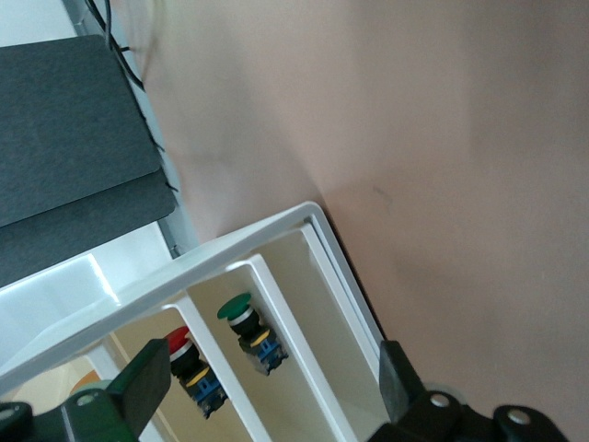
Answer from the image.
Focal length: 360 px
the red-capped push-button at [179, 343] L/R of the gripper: Left
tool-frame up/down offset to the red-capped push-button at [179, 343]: Down by 2 in
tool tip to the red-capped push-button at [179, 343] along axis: 6 in
